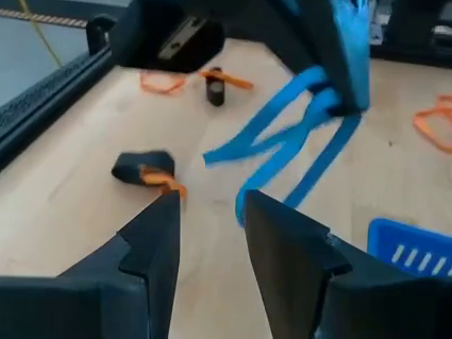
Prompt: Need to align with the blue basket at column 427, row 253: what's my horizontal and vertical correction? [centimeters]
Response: Move 12.7 centimeters right and 6.4 centimeters down.

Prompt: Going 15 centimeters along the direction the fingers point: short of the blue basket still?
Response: No.

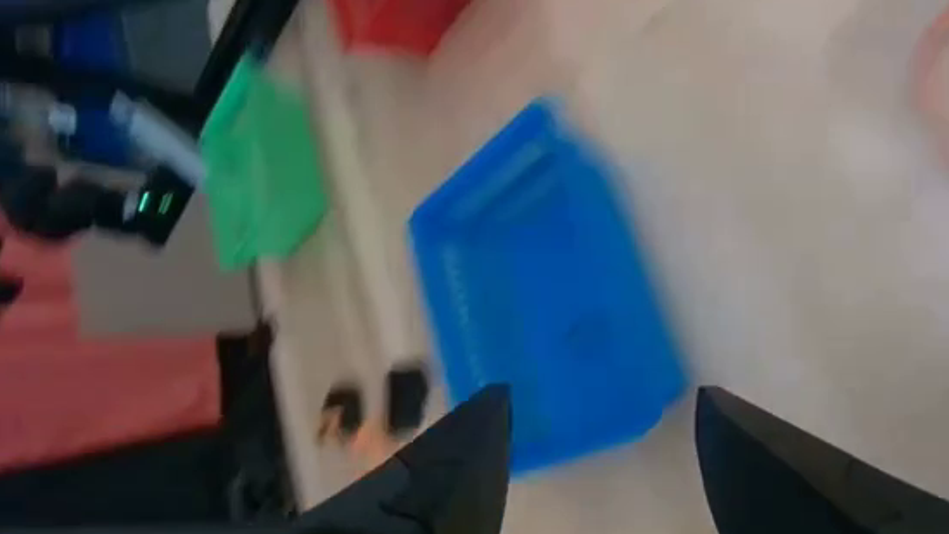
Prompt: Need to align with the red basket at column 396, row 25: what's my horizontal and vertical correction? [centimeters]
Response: Move 11.1 centimeters left and 10.4 centimeters up.

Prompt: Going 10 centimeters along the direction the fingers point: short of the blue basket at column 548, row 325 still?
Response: Yes.

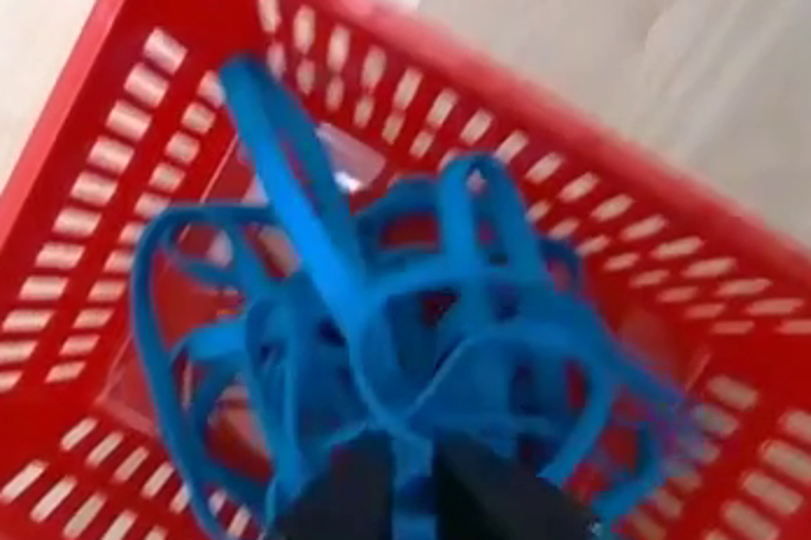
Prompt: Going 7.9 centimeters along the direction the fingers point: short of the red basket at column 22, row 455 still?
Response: No.

